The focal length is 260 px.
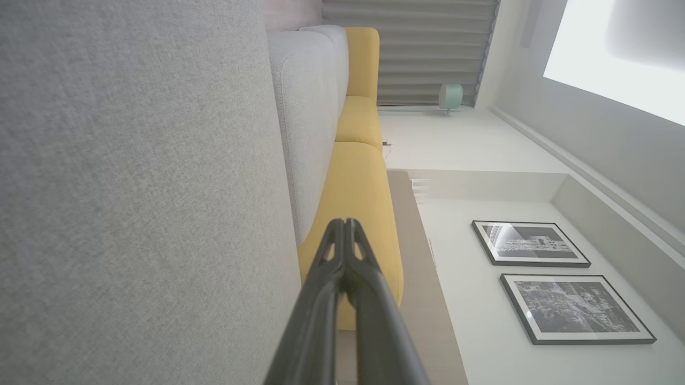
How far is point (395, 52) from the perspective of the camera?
3.33m

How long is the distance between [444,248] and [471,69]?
2.79 m

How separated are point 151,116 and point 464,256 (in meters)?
1.81

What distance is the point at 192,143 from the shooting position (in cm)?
19.2

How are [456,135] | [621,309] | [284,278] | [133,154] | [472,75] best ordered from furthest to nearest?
1. [472,75]
2. [456,135]
3. [621,309]
4. [284,278]
5. [133,154]

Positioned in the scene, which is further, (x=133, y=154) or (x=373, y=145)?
(x=373, y=145)

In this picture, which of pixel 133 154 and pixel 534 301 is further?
pixel 534 301

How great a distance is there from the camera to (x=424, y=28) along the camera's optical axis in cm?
314.1

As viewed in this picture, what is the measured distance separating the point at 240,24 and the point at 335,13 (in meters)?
3.57

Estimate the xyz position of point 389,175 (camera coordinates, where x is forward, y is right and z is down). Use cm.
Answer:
(204.8, 37.1, -22.5)

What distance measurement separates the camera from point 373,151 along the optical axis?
1620 millimetres

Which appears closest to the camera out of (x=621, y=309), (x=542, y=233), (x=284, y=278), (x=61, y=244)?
(x=61, y=244)

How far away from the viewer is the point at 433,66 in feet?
11.10

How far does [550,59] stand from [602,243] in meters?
1.88

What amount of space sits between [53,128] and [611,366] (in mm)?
1862

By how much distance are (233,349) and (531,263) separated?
1.90 meters

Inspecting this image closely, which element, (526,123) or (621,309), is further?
(526,123)

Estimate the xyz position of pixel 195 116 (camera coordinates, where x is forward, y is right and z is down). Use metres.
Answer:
(0.194, -0.110, -0.065)

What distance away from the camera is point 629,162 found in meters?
1.78

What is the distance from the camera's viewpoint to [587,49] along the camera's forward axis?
206.6cm

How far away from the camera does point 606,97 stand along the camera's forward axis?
1921mm

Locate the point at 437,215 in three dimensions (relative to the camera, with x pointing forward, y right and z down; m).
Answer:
(2.039, 0.741, 0.093)

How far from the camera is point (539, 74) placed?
268.0 cm
